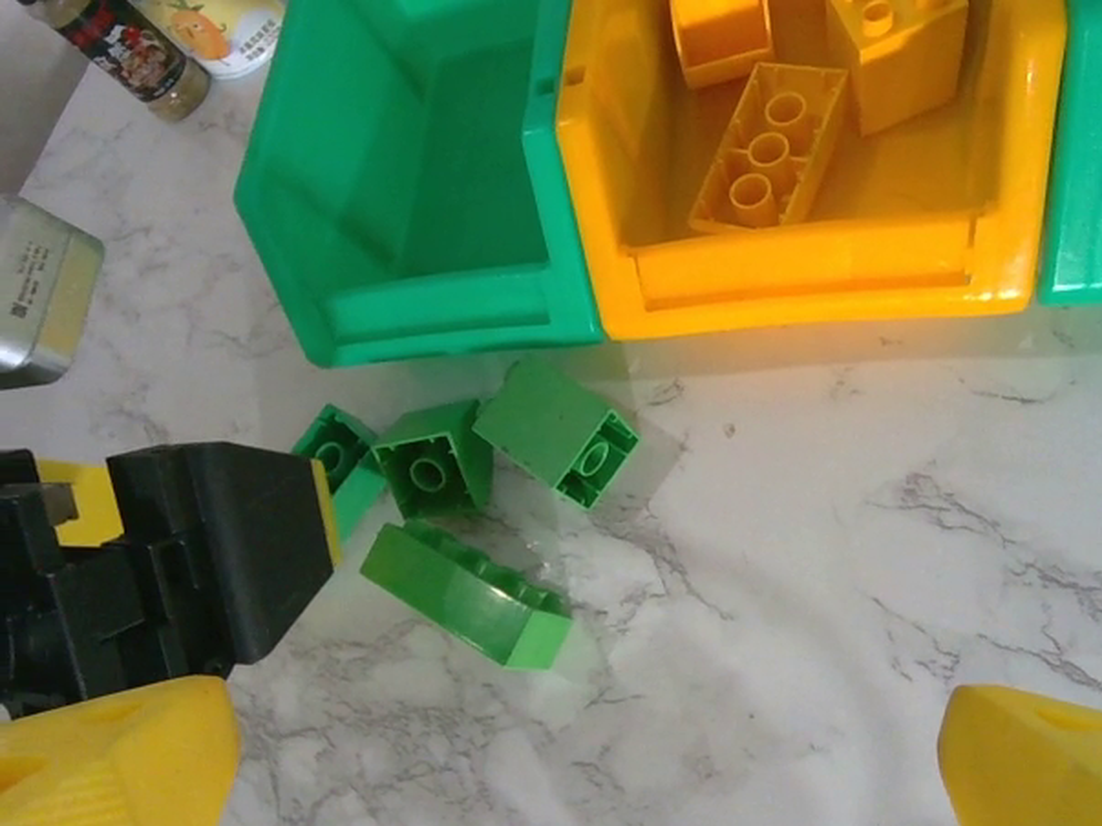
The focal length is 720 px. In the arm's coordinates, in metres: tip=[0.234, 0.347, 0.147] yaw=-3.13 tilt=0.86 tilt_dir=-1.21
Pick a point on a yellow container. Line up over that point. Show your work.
Yellow container: pixel (943, 245)
Going straight down, the gripper lands at: (760, 721)
Error right in the image ≈ 0.064 m
Error up in the image ≈ 0.116 m
Image right, in the arm's axes = (cos(yaw), sin(yaw)) = (cos(-3.13), sin(-3.13)) = (-1.000, -0.012)
Image up, in the arm's axes = (-sin(yaw), cos(yaw)) = (0.012, -1.000)
Move = error right × image right + error up × image up = 0.064 × (-1.000, -0.012) + 0.116 × (0.012, -1.000) = (-0.063, -0.117) m
Target = tip + move = (0.234, 0.347) + (-0.063, -0.117) = (0.171, 0.230) m
Distance to move = √((-0.063)² + (-0.117)²) = 0.133 m
Lined up before moving (within 0.02 m)? 0.133 ≥ 0.02, so no
